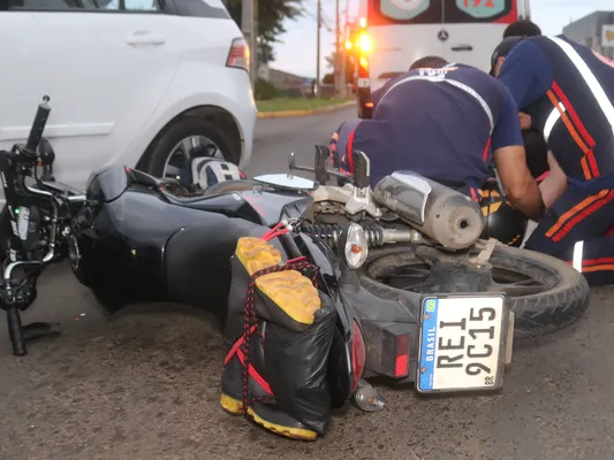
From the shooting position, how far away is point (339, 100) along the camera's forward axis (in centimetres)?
4356

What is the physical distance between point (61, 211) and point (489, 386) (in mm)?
1928

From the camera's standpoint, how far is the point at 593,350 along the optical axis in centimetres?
328

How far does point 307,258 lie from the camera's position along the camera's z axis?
2.44 meters

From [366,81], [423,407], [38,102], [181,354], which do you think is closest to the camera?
[423,407]

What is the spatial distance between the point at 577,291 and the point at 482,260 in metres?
0.36

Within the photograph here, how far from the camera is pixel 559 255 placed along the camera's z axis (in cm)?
408

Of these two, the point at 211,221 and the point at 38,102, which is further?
the point at 38,102

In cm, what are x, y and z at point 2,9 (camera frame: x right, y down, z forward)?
(-160, -116, 424)

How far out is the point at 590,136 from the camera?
397cm

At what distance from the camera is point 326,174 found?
137 inches

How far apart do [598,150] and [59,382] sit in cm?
278

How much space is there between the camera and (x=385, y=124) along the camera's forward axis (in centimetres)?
344

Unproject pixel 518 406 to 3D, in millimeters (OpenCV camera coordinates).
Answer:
(752, 628, 2751)

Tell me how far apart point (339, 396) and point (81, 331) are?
5.52 feet

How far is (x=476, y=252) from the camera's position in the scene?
3.03 m

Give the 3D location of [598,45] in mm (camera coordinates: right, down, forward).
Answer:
(10069, -6393, 26654)

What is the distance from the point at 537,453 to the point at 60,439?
1.50 m

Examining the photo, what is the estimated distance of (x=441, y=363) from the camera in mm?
2318

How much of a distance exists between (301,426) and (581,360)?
144 cm

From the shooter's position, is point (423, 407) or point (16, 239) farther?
point (16, 239)

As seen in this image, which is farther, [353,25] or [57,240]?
[353,25]

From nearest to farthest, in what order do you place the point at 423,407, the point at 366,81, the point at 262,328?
the point at 262,328
the point at 423,407
the point at 366,81
